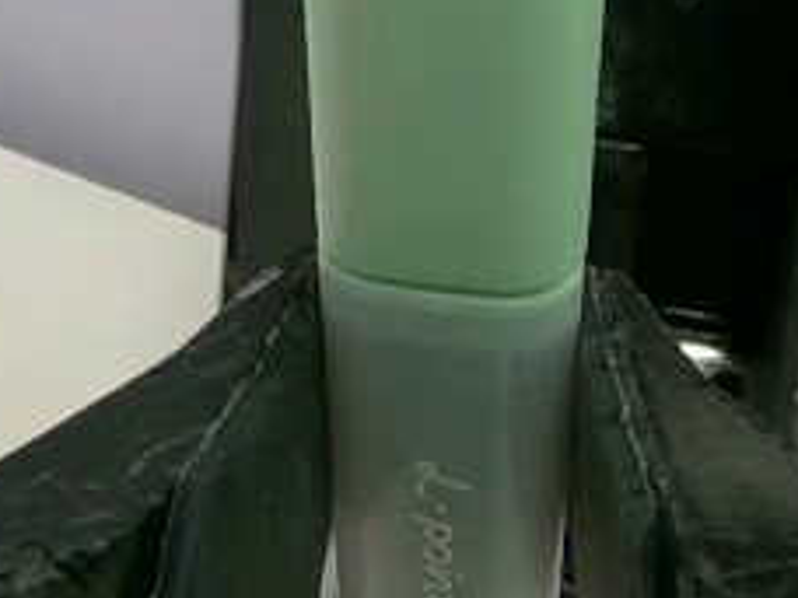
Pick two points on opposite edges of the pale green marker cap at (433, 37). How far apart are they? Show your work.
Actual size ≈ 2.2 cm
Opposite edges: (309, 30), (599, 48)
Size in the image = sqrt((599 - 309)^2 + (48 - 30)^2) = 291 px
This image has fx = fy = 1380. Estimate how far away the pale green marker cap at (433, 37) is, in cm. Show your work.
Depth = focal length * actual size / size in the image = 1380 * 2.2 / 291 = 10.4 cm
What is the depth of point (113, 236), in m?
0.76
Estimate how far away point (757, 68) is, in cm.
19.4
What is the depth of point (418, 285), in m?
0.11
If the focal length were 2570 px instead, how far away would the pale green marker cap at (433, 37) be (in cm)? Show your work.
Depth = focal length * actual size / size in the image = 2570 * 2.2 / 291 = 19.4 cm
